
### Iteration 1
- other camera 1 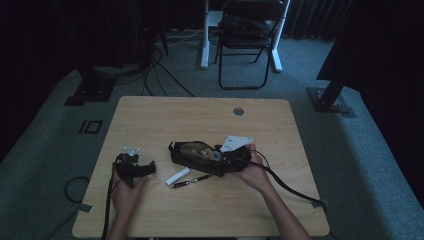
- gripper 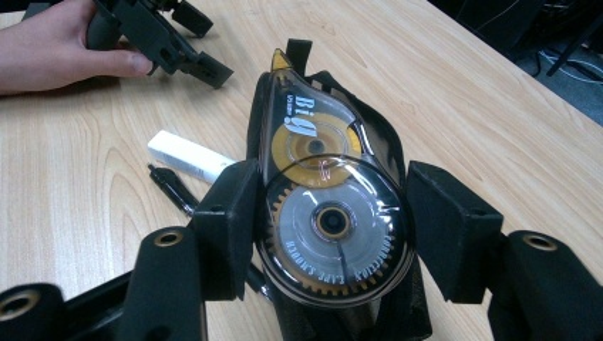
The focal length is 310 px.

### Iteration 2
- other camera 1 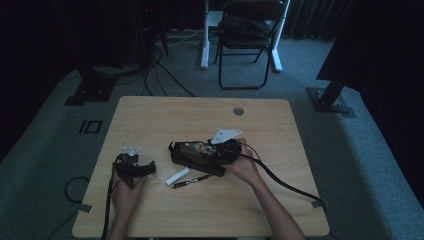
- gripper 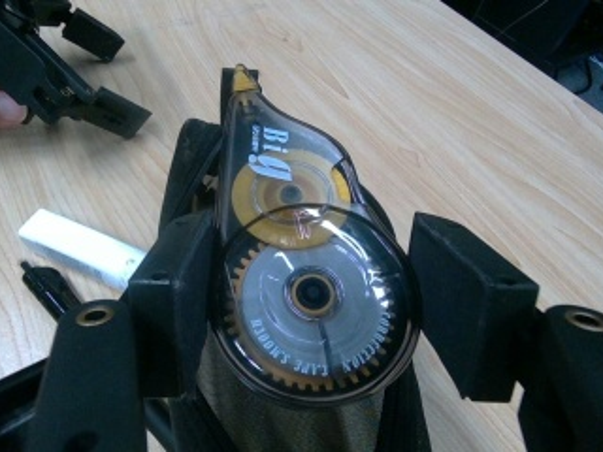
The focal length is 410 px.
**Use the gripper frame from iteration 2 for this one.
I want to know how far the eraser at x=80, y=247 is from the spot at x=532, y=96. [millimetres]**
about 377 mm

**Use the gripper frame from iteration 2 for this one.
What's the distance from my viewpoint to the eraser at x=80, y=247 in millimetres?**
about 200 mm

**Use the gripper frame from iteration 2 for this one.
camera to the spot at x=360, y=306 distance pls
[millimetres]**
about 86 mm

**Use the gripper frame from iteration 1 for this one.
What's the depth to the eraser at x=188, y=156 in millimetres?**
about 236 mm

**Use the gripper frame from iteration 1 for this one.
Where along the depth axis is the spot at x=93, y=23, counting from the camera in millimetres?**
about 266 mm

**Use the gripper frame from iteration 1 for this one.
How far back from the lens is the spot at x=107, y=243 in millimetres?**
about 212 mm

